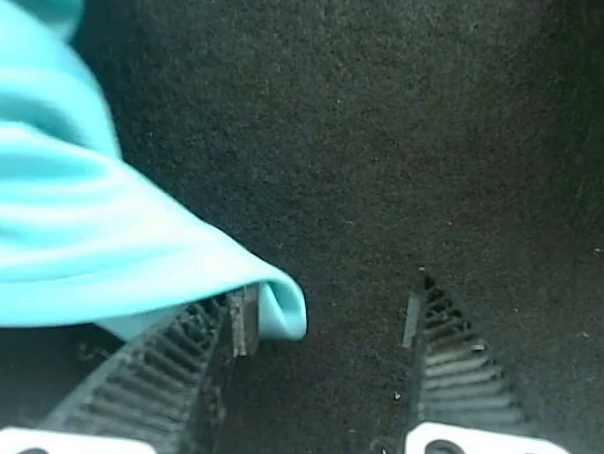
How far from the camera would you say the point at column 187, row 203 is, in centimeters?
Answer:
It's 16 centimeters away.
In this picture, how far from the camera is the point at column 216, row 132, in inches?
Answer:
Somewhere near 6 inches.
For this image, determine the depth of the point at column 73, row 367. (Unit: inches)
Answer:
Looks like 6 inches.
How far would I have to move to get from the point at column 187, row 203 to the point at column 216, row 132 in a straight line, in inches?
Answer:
The distance is about 1 inch.
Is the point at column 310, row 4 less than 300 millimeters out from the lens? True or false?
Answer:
true
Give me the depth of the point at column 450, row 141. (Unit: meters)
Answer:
It's 0.16 meters away.
